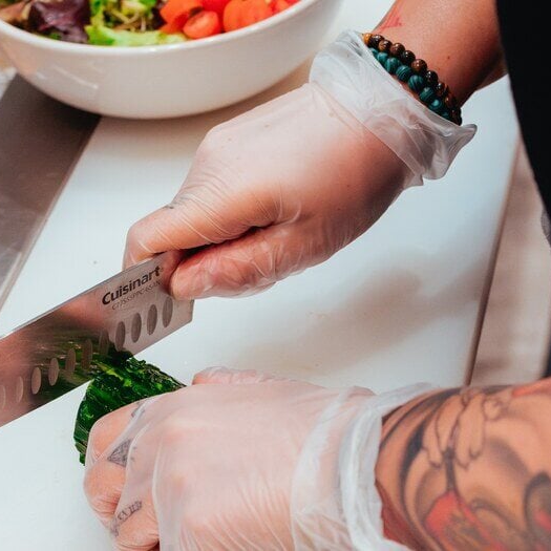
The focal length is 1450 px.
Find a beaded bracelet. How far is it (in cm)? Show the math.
Pixel: (415, 76)
Edge pixels: (366, 33), (462, 119)
Size in pixels = √((462 − 366)² + (119 − 33)²) = 129 px
True size ≈ 6.8 cm
Distance from the camera = focal length × true size / size in pixels = 1450 × 6.8 / 129 = 76.4 cm
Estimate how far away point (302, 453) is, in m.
0.642
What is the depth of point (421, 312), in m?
0.824
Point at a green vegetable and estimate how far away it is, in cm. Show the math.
Pixel: (118, 390)
Edge pixels: (73, 430), (150, 364)
Size in pixels = √((150 − 73)² + (430 − 364)²) = 101 px
True size ≈ 5.2 cm
Distance from the camera = focal length × true size / size in pixels = 1450 × 5.2 / 101 = 74.7 cm
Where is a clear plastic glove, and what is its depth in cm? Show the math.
Pixel: (242, 467)
Edge pixels: (85, 480), (375, 458)
Size in pixels = √((375 − 85)² + (480 − 458)²) = 291 px
True size ≈ 13.2 cm
Distance from the camera = focal length × true size / size in pixels = 1450 × 13.2 / 291 = 65.8 cm
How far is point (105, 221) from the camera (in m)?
0.898
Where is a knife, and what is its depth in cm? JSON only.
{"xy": [38, 362], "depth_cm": 71.9}
